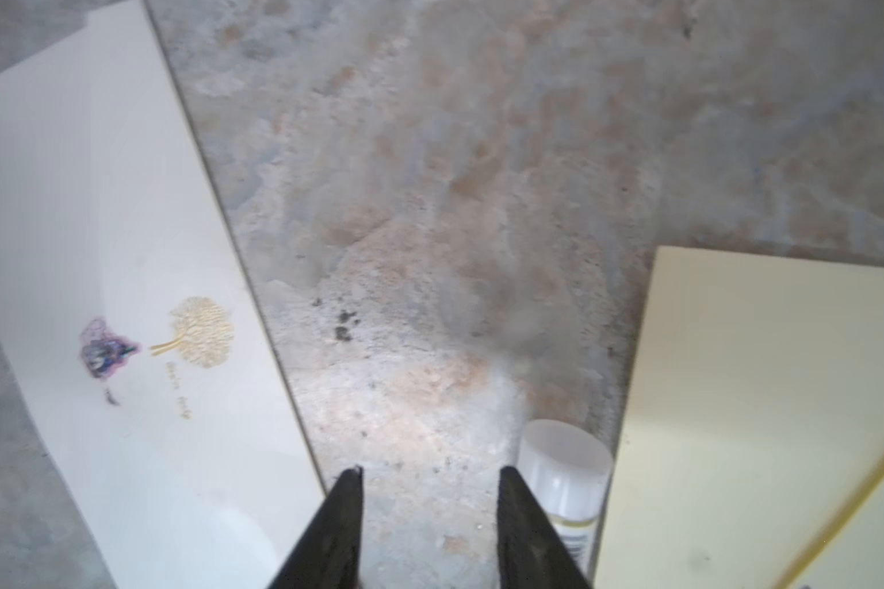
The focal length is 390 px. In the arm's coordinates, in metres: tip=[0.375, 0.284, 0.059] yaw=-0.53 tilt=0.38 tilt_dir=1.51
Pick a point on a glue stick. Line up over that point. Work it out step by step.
Glue stick: pixel (565, 473)
Spot straight below the gripper: (438, 409)
Offset right in the picture: about 0.038 m
Offset up in the picture: about -0.003 m
Picture right, in the arm's axes = (cos(yaw), sin(yaw)) = (cos(-0.53), sin(-0.53)) = (0.863, -0.506)
Picture up, in the arm's axes = (-sin(yaw), cos(yaw)) = (0.506, 0.863)
Move = offset right * picture right + offset up * picture up = 0.038 * (0.863, -0.506) + (-0.003) * (0.506, 0.863) = (0.031, -0.022) m
Target = tip + move = (0.375, 0.284) + (0.031, -0.022) = (0.406, 0.262) m
Length of the move = sqrt(0.031^2 + (-0.022)^2) = 0.038 m
Lined up before the move (within 0.02 m)? 0.038 >= 0.02, so no
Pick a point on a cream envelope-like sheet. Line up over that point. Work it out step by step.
Cream envelope-like sheet: pixel (785, 408)
Spot straight below the gripper: (438, 409)
Offset right in the picture: about 0.104 m
Offset up in the picture: about 0.010 m
Picture right, in the arm's axes = (cos(yaw), sin(yaw)) = (cos(-0.53), sin(-0.53)) = (0.863, -0.506)
Picture up, in the arm's axes = (-sin(yaw), cos(yaw)) = (0.506, 0.863)
Move = offset right * picture right + offset up * picture up = 0.104 * (0.863, -0.506) + 0.010 * (0.506, 0.863) = (0.095, -0.044) m
Target = tip + move = (0.375, 0.284) + (0.095, -0.044) = (0.470, 0.240) m
Length of the move = sqrt(0.095^2 + (-0.044)^2) = 0.105 m
Lined up before the move (within 0.02 m)? 0.105 >= 0.02, so no
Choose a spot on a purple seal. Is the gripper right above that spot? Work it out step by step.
Purple seal: pixel (105, 354)
Spot straight below the gripper: (438, 409)
Offset right in the picture: about -0.132 m
Offset up in the picture: about 0.012 m
Picture right, in the arm's axes = (cos(yaw), sin(yaw)) = (cos(-0.53), sin(-0.53)) = (0.863, -0.506)
Picture up, in the arm's axes = (-sin(yaw), cos(yaw)) = (0.506, 0.863)
Move = offset right * picture right + offset up * picture up = -0.132 * (0.863, -0.506) + 0.012 * (0.506, 0.863) = (-0.108, 0.077) m
Target = tip + move = (0.375, 0.284) + (-0.108, 0.077) = (0.267, 0.361) m
Length of the move = sqrt((-0.108)^2 + 0.077^2) = 0.133 m
Lined up (within 0.02 m)? 0.133 >= 0.02, so no
